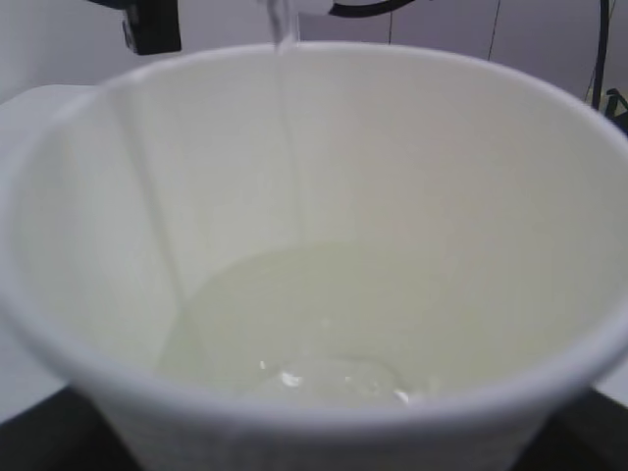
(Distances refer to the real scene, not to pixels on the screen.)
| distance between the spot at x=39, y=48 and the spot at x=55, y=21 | 3.9 cm. |
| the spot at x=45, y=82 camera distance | 61.5 cm. |
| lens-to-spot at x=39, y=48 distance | 59.3 cm. |
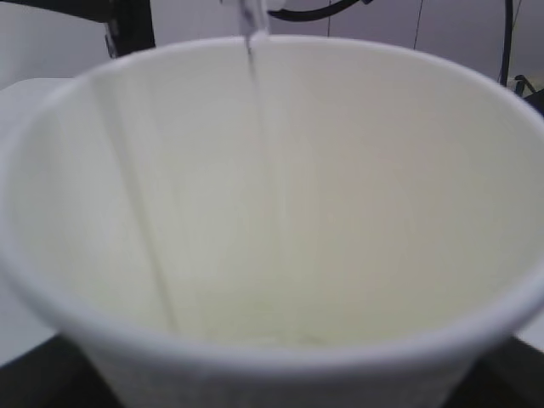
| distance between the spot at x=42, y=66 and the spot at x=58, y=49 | 3.4 cm. |
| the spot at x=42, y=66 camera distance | 61.9 cm. |
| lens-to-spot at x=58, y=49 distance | 62.1 cm. |
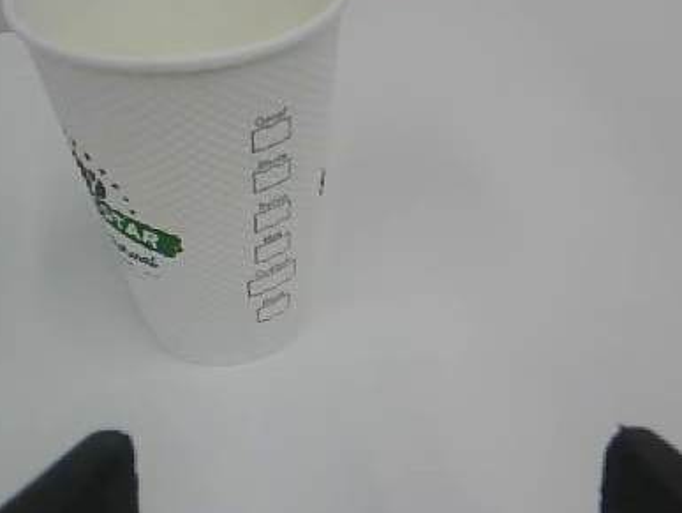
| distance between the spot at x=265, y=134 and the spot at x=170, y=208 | 3.3 cm. |
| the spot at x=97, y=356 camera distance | 28.2 cm. |
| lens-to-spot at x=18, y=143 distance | 37.8 cm. |
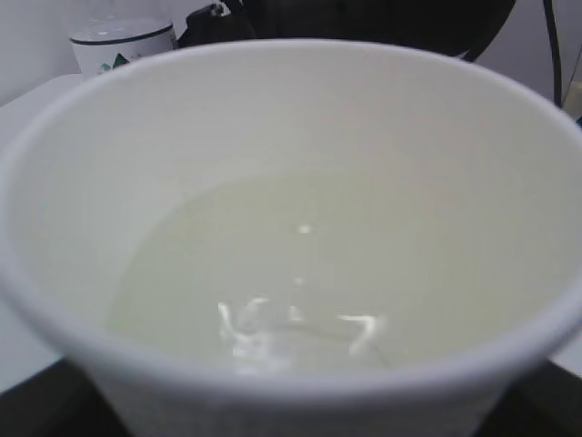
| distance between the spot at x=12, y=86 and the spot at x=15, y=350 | 43.2 cm. |
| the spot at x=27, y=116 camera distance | 50.7 cm. |
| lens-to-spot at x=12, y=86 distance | 55.5 cm. |
